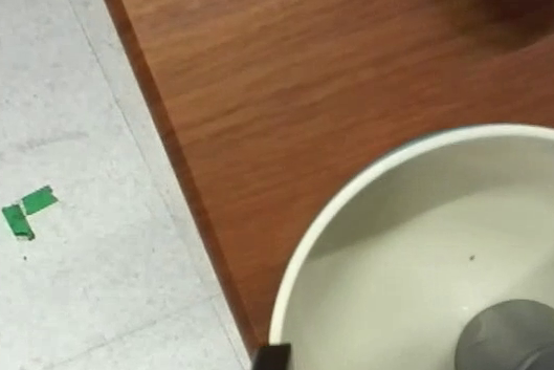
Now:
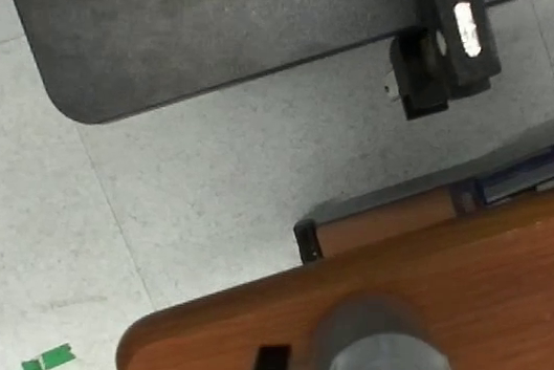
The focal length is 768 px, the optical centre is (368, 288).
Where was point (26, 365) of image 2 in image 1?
[7, 211]
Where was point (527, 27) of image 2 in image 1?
out of view
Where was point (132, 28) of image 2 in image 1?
out of view
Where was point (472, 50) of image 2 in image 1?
out of view
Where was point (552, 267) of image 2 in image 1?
out of view
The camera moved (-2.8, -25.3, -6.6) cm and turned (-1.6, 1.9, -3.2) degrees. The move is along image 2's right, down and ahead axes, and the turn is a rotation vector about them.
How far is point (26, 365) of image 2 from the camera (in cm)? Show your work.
Same point in image 1: (7, 211)
Lens distortion: small
With the camera's turn undone = (7, 211) rotated by (1.6, -1.9, 3.2) degrees = (-20, 167)
Parallax in y = 167 - 365 = -198 px
Pixels from centre = 167 - 288 = -121 px
Depth = (focal length * move down - pixels from centre * move ahead) / parallax = (768 * (-25.3) - (-121) * (-6.6)) / (-198) = (-19430.4 - 798.6) / (-198) = -20229 / (-198) = 102.2 cm
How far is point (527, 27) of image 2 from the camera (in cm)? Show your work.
Same point in image 1: out of view, so can't triangulate
Depth ~ 96.8 cm
